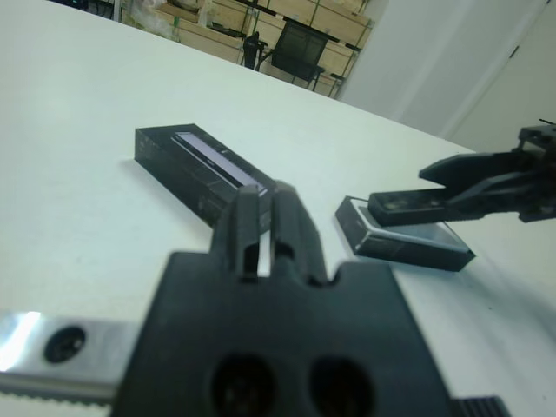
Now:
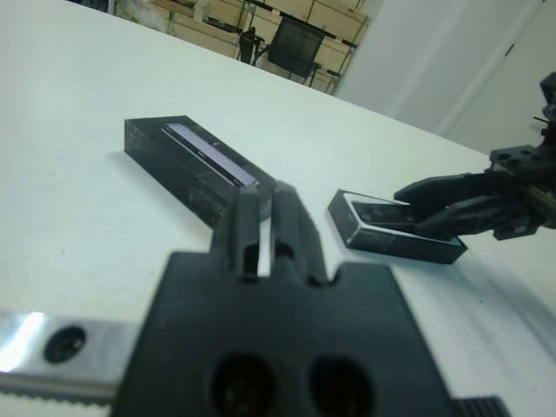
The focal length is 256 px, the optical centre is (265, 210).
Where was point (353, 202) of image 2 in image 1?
[360, 208]
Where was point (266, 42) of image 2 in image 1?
[269, 46]
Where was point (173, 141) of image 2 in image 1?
[182, 149]
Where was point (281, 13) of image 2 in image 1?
[284, 17]
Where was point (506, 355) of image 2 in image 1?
[516, 363]
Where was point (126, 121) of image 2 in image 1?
[136, 130]
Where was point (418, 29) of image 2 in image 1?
[421, 32]
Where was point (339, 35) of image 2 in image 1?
[342, 38]
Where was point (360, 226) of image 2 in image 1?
[369, 232]
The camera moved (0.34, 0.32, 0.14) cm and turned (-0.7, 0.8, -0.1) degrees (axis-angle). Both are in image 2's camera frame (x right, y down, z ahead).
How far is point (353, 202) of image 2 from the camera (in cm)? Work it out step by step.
In image 1: (360, 208)
Lens distortion: small
Without the rotation = (360, 208) rotated by (0.7, -0.8, 0.1) degrees = (356, 205)
Shift in x = 356 - 353 = 3 px, too small to triangulate
Estimated depth ≈ 21.0 cm
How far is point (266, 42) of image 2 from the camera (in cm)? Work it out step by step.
In image 1: (269, 46)
Lens distortion: small
Without the rotation = (269, 46) rotated by (0.7, -0.8, 0.1) degrees = (266, 42)
Shift in x = 266 - 266 = 0 px, too small to triangulate
Estimated depth ≈ 238.9 cm
